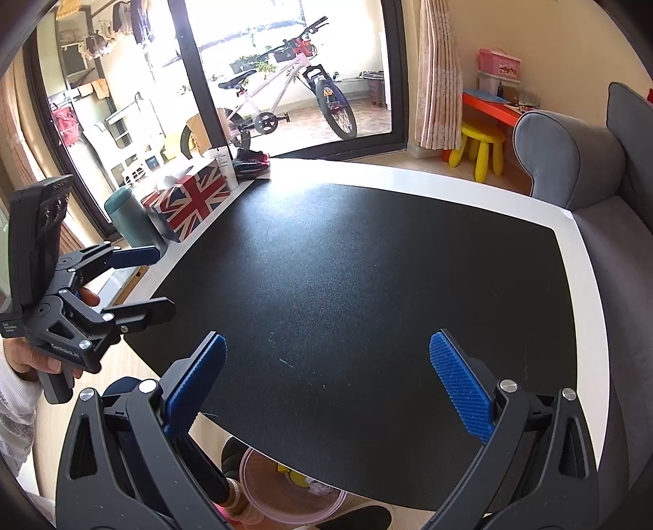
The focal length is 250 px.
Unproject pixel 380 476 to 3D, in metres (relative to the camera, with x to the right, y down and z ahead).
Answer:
(0.050, 0.196, 0.166)

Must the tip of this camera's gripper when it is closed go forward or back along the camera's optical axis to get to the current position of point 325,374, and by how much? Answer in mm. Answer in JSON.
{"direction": "forward", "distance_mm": 117}

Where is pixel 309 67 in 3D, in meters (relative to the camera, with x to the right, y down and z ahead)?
(-0.104, -1.267, 1.247)

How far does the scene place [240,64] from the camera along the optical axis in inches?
47.01

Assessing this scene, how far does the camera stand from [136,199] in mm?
349

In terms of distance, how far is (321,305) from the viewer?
30.4 centimetres

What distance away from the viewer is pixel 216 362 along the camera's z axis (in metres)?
0.095

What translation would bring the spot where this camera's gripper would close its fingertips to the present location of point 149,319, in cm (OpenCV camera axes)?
(-11.7, 0.0, 0.4)

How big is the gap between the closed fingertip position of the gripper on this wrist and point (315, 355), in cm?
14.7

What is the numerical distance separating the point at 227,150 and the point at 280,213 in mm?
203

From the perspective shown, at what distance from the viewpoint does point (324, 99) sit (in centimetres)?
136.3

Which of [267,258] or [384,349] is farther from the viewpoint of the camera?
[267,258]

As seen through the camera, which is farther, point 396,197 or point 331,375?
point 396,197

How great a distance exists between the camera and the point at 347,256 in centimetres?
35.0

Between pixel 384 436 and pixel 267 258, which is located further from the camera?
pixel 267 258

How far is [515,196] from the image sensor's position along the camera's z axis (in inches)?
15.26

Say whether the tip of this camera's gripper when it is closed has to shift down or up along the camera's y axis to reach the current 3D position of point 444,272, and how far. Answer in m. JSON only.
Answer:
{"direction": "up", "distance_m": 0.026}

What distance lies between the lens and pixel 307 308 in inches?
11.97

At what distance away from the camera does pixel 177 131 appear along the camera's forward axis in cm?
230.0

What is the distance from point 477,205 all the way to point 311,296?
1.093 feet

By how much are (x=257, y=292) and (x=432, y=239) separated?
261 millimetres

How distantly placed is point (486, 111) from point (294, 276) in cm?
116.5

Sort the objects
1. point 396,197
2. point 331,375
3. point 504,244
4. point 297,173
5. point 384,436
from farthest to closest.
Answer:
1. point 297,173
2. point 396,197
3. point 504,244
4. point 331,375
5. point 384,436

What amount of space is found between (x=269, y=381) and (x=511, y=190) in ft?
4.836

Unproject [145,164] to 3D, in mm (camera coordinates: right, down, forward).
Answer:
(-2004, -1115, 2089)

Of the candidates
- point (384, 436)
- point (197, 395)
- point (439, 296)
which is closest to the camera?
point (197, 395)

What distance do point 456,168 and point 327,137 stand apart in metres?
0.978
